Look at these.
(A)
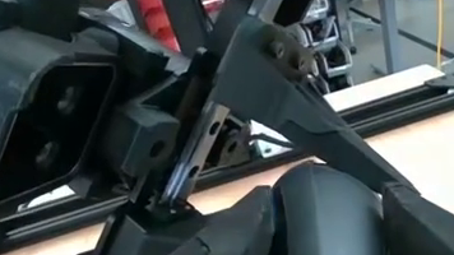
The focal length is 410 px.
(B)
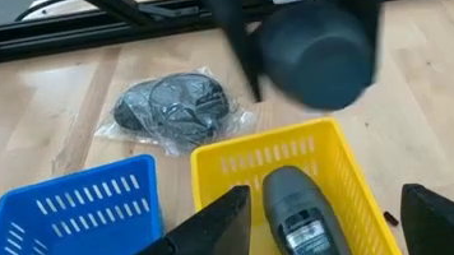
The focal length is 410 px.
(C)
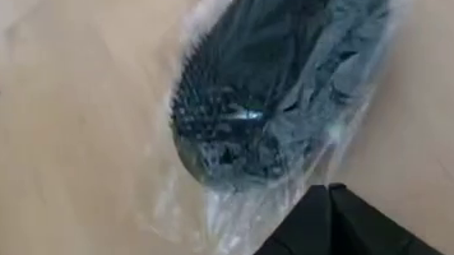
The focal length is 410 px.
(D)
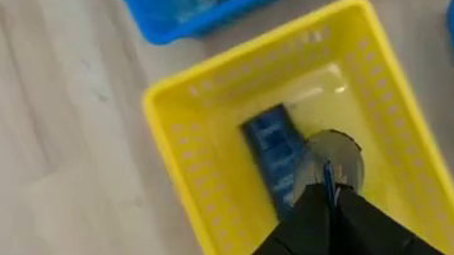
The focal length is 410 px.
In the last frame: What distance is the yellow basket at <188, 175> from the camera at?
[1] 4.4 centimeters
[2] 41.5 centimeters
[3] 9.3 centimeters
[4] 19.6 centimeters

4

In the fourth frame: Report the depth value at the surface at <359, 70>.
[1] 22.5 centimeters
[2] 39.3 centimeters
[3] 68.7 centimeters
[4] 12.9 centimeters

1

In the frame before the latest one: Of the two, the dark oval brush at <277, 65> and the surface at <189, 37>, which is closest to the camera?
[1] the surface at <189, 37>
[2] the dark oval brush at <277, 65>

2

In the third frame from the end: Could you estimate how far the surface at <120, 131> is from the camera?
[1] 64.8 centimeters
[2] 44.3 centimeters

2

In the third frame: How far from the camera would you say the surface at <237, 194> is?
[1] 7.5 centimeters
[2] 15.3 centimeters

2

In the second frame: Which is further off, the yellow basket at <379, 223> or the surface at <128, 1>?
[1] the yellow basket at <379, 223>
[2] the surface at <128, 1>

2

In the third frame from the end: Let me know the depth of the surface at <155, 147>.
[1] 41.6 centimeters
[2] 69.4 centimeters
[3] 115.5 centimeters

1

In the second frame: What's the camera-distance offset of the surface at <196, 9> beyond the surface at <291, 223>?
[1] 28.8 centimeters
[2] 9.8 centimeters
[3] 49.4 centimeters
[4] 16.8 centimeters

1

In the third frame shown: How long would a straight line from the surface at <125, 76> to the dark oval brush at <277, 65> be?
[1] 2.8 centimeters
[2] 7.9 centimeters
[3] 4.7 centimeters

2

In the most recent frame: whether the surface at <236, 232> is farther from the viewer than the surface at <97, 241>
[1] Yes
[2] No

2

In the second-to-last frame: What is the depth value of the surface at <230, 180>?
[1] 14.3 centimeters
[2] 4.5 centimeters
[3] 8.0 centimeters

1

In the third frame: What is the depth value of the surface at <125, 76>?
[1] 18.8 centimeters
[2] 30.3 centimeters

1

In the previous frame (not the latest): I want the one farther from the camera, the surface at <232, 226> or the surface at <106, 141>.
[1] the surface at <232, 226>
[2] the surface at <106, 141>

2

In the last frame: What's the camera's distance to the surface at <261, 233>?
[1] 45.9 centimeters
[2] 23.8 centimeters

2

